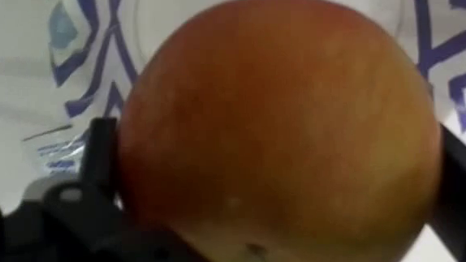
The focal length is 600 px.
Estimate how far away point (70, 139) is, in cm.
25.3
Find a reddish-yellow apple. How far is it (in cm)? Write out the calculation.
Pixel: (278, 101)
Edge pixels: (119, 135), (440, 135)
Apparent span = 440 - 119 = 321 px
Physical span: about 7.1 cm
Depth = focal length * physical span / apparent span = 600 * 7.1 / 321 = 13.3 cm
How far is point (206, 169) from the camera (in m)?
0.125
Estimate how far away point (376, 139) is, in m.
0.123
